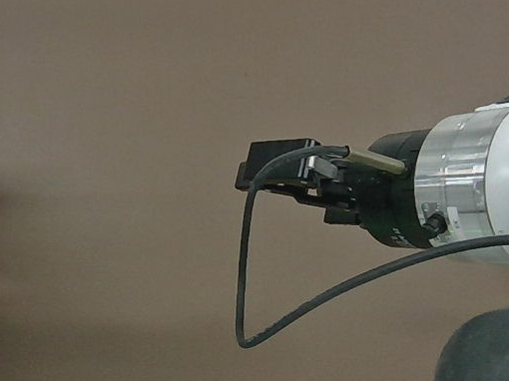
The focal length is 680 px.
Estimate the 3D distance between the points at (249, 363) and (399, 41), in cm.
47.1
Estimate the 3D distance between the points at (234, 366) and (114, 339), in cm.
15.3
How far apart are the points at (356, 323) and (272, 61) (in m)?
0.36
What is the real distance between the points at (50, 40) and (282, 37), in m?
0.31
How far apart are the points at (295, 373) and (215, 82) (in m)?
0.39
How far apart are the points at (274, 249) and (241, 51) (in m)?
0.27
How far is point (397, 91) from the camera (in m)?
0.91
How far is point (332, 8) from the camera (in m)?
0.93
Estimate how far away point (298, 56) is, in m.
0.92
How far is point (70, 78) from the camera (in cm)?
90.1
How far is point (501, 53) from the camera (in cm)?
91.9
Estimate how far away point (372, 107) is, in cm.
90.2
